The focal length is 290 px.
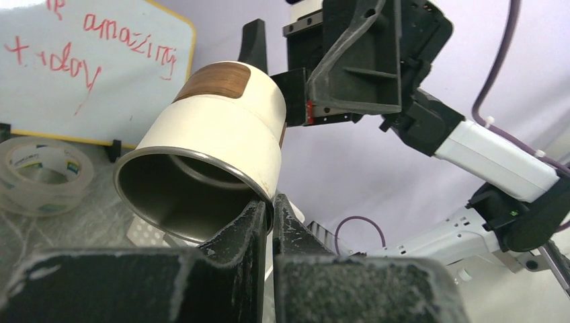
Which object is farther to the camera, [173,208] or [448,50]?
[448,50]

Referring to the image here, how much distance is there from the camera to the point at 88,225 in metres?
0.41

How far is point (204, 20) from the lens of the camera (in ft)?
2.18

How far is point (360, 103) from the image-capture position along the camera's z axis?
0.579ft

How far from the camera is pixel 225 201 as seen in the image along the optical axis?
181mm

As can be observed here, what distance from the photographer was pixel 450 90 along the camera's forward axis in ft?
2.05

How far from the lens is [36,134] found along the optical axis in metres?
0.44

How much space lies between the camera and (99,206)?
445mm

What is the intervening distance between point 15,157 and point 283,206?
0.45 metres

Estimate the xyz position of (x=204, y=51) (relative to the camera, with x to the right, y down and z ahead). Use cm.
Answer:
(-19.2, -26.8, 69.2)

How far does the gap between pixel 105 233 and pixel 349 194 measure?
558 millimetres

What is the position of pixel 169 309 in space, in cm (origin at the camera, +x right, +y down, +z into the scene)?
(-1.2, 1.6, 3.1)

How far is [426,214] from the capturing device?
761 mm

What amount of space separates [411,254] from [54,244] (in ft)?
1.66

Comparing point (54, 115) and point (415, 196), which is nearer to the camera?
point (54, 115)

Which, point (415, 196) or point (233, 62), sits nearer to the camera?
point (233, 62)

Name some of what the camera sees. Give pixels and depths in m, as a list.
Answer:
- cream mug (222, 128): 0.127 m

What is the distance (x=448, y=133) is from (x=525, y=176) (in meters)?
0.14
